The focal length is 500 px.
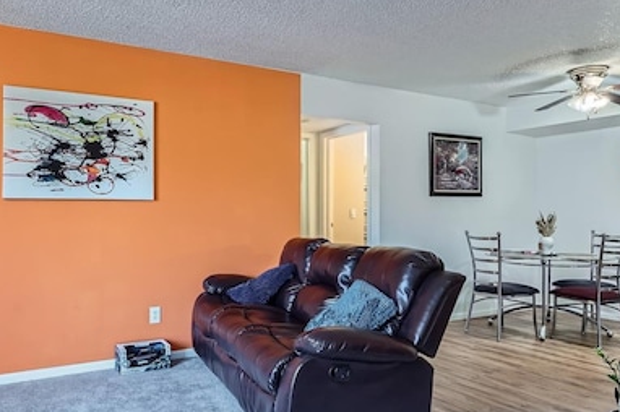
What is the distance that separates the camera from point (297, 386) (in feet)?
6.79

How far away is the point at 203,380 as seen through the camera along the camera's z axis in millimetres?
3291

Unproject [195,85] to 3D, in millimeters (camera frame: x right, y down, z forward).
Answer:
(-928, -964, 3968)

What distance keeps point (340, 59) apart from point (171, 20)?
1461 mm

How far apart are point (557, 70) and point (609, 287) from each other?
78.6 inches

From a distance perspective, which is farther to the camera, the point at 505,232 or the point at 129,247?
the point at 505,232

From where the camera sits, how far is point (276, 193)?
4.38m

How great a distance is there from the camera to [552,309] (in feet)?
16.0

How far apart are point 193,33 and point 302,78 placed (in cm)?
134

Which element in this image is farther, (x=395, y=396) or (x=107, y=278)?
(x=107, y=278)

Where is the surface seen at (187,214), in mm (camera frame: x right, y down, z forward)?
(-987, 75, 3906)

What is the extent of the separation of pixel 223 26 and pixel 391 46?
1.28 m

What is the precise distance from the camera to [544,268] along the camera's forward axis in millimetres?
5241

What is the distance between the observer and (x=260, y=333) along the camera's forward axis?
2.68 meters

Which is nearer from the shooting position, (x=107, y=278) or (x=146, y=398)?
(x=146, y=398)

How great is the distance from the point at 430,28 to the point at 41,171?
2814 millimetres

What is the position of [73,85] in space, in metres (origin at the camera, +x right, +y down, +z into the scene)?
(-1.68, -0.86, 3.45)

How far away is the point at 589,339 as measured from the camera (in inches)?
182

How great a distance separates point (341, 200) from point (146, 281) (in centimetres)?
301

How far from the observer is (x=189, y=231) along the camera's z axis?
3.92 meters

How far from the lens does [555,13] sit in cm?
326

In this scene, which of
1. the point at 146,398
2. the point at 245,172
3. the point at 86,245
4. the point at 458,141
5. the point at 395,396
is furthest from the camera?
the point at 458,141

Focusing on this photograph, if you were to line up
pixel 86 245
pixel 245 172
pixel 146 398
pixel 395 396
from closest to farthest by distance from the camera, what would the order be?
1. pixel 395 396
2. pixel 146 398
3. pixel 86 245
4. pixel 245 172
